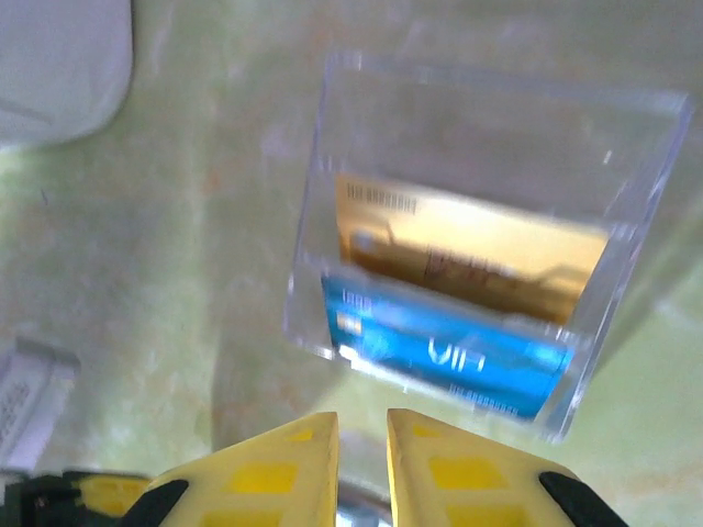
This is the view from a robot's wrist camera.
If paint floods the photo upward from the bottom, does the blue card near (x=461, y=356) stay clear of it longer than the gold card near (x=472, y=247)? no
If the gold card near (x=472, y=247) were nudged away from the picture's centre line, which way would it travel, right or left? right
